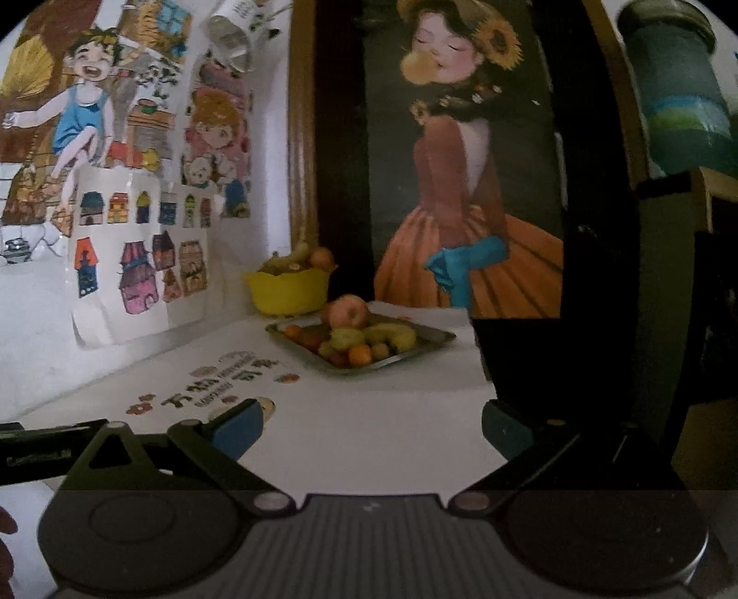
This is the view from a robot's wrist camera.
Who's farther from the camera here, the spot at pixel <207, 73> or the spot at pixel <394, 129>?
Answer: The spot at pixel <394, 129>
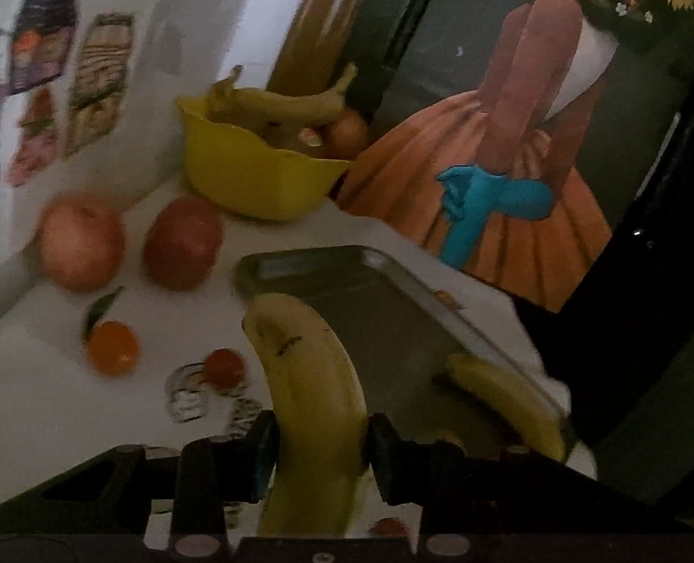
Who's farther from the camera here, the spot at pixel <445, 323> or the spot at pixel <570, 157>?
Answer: The spot at pixel <570, 157>
